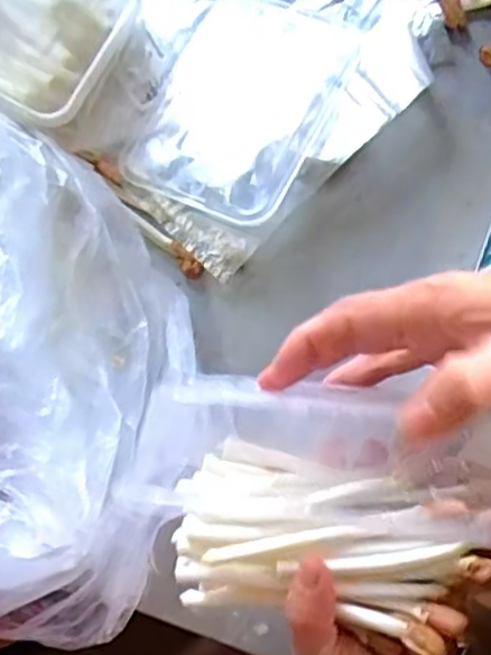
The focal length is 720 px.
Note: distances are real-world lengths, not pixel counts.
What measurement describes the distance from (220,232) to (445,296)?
0.230m

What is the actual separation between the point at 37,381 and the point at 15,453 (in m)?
0.047

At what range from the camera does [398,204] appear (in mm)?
492

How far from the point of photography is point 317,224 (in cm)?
48.3

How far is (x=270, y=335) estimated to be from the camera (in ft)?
1.587

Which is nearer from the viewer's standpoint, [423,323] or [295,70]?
[423,323]

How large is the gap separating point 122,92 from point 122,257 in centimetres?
13.9

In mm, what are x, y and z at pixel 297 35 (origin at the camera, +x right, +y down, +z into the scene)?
(37, -198, 506)

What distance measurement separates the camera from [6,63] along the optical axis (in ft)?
1.563

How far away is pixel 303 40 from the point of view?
50.4 centimetres

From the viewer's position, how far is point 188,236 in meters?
0.480

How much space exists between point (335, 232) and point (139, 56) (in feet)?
0.599

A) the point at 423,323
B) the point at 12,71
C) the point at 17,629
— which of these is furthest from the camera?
the point at 12,71

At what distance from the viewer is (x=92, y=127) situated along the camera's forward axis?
50.0 cm

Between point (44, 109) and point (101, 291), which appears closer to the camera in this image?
point (101, 291)

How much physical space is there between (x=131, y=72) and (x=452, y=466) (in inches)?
14.03

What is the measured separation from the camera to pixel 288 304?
48.4 centimetres

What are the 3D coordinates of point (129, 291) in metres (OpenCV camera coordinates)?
(-0.065, -0.020, 0.425)

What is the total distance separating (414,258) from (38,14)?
11.19 inches

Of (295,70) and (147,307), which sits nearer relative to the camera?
(147,307)

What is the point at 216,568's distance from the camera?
1.006 feet

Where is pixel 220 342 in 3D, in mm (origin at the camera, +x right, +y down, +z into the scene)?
(-16, 11, 480)

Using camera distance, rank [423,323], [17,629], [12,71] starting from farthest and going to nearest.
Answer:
[12,71]
[17,629]
[423,323]
